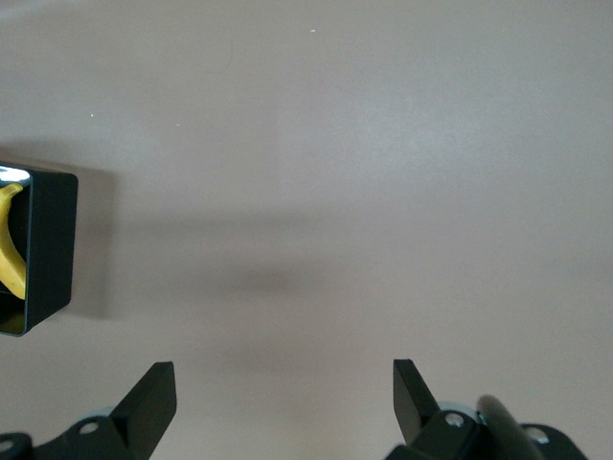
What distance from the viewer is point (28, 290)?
1.664 feet

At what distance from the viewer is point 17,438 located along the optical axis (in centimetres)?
9.8

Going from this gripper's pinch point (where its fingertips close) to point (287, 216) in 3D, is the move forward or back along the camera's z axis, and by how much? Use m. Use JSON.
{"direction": "forward", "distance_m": 0.403}

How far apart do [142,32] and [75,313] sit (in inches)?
18.36

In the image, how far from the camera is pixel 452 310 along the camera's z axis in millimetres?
569

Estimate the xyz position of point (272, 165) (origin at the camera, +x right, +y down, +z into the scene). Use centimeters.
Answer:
(-5.5, -9.9, 55.6)

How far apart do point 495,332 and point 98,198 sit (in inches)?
25.93

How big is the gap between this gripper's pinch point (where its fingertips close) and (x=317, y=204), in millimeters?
410

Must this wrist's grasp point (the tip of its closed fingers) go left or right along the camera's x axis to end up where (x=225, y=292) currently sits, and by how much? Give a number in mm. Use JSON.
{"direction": "left", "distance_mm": 123}

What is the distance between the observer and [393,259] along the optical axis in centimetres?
56.4

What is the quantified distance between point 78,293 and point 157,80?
1.222 feet

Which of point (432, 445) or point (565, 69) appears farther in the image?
point (565, 69)

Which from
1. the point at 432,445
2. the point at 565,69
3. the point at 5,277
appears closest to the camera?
the point at 432,445

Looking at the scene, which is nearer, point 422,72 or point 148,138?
point 422,72

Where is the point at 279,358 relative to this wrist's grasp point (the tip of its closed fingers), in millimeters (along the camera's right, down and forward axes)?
(-38, 149, 442)

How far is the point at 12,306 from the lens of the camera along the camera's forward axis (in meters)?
0.590

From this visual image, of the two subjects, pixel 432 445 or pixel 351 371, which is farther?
pixel 351 371

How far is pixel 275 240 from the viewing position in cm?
57.5

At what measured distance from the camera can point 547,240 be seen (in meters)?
0.540

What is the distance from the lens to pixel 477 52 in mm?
508

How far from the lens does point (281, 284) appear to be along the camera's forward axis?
1.920ft

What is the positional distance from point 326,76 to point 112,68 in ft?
1.053

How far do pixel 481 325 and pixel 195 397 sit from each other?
484mm

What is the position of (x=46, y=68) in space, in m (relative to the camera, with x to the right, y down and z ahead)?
(-0.400, -0.248, 0.559)

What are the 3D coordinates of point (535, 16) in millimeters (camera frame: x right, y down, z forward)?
(306, -290, 495)

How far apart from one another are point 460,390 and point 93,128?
70.9 cm

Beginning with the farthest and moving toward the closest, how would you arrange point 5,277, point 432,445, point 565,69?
point 5,277 → point 565,69 → point 432,445
